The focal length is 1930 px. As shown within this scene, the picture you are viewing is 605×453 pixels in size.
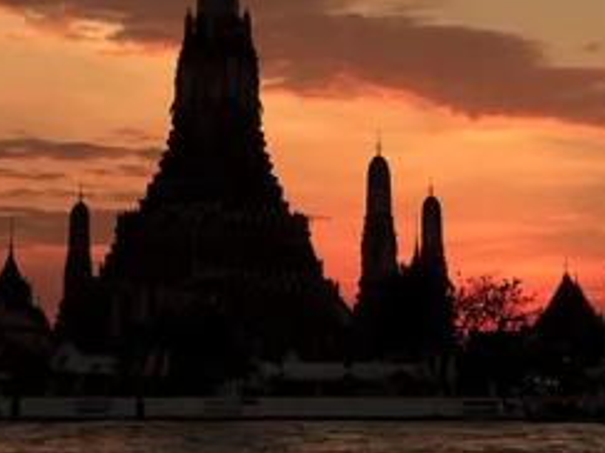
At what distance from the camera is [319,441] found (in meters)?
73.6

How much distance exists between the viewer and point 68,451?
215 feet

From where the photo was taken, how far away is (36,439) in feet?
250

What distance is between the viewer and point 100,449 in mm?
67168

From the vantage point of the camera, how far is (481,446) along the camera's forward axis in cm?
7113

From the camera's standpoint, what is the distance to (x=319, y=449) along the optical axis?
67.1 m

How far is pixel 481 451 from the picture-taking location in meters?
67.1

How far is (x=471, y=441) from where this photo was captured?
75530mm
